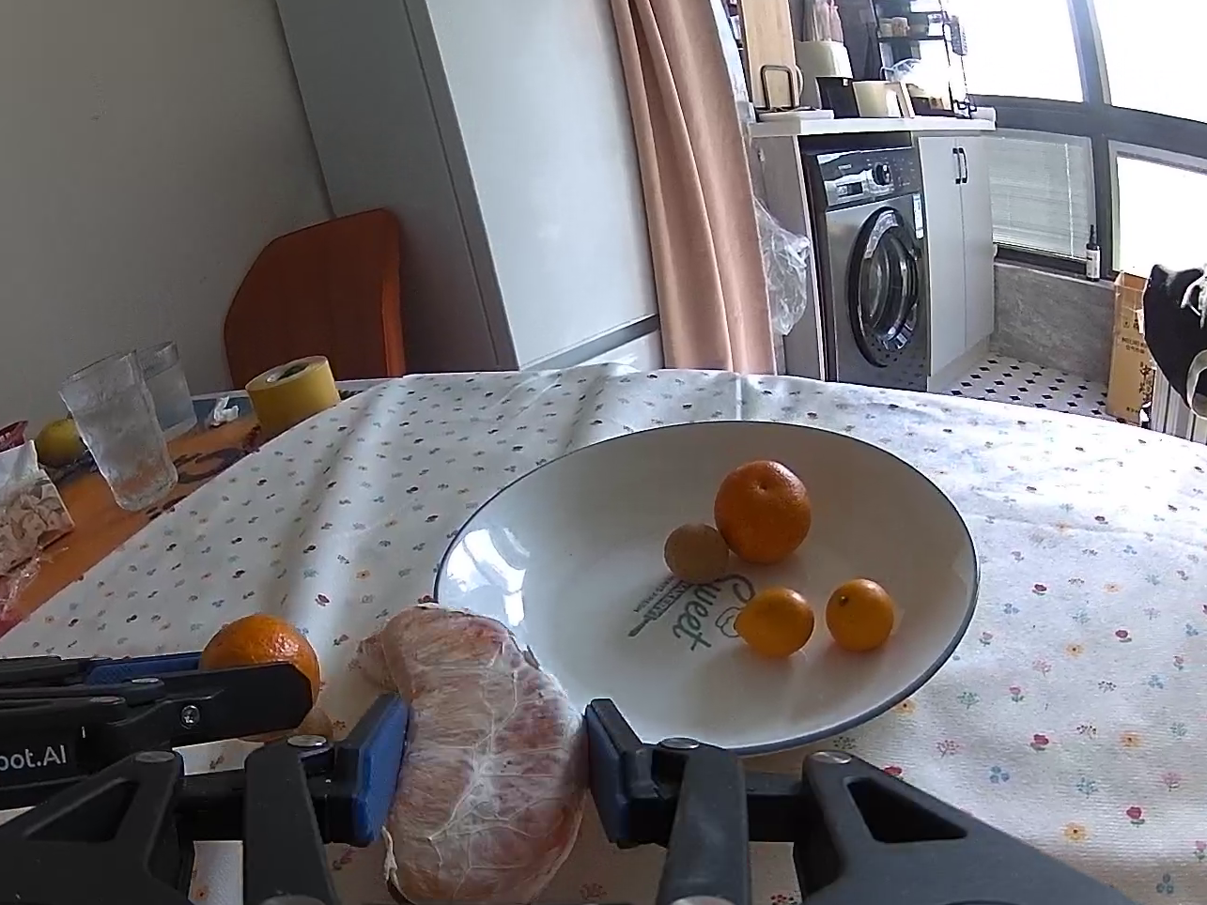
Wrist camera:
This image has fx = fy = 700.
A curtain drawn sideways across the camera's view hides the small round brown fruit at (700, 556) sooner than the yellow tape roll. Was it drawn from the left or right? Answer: Right
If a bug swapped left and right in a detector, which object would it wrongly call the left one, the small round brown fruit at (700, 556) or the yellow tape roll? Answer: The small round brown fruit
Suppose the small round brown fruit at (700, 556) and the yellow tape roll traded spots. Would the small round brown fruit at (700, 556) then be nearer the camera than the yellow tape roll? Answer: No
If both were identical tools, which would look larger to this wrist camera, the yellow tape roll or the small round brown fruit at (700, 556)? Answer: The small round brown fruit
